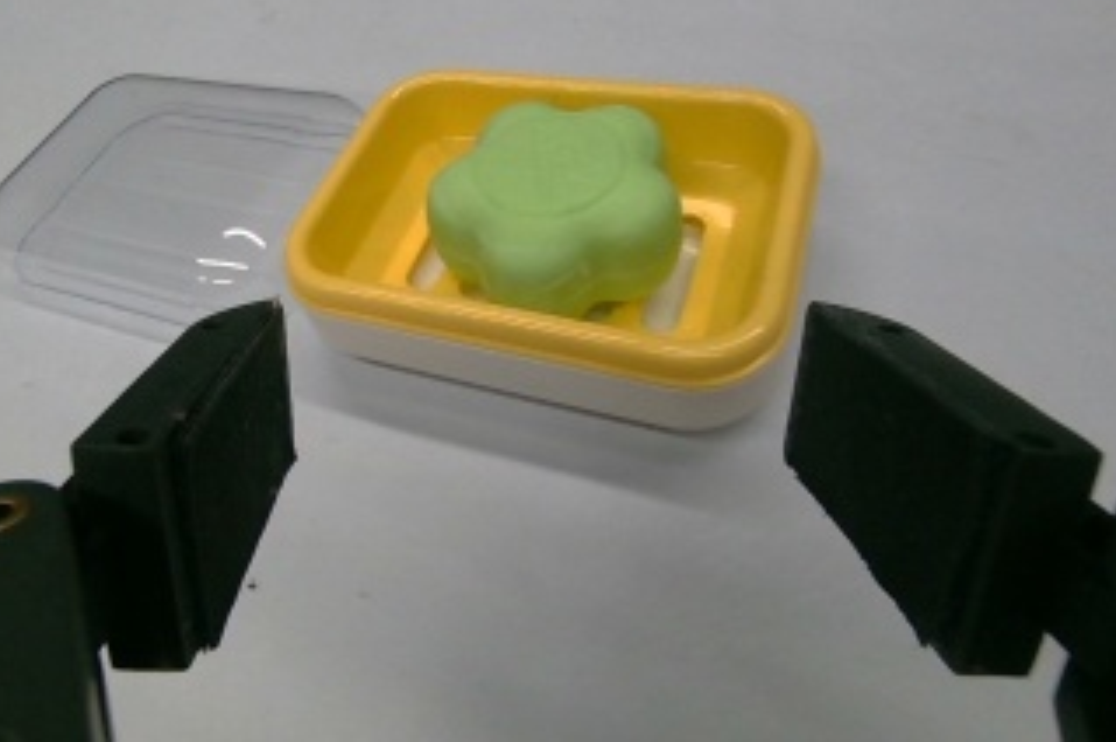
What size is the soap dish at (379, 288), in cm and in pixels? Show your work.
True size ≈ 13.0 cm
Opposite edges: (317, 190), (800, 275)
Apparent size = √((800 - 317)² + (275 - 190)²) = 490 px
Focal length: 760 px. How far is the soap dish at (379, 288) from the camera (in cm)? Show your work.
Depth = focal length · true size / apparent size = 760 · 13.0 / 490 = 20.2 cm
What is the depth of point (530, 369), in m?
0.182
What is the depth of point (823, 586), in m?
0.163
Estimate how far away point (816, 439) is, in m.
0.094
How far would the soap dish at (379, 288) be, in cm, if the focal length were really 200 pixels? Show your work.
Depth = focal length · true size / apparent size = 200 · 13.0 / 490 = 5.3 cm
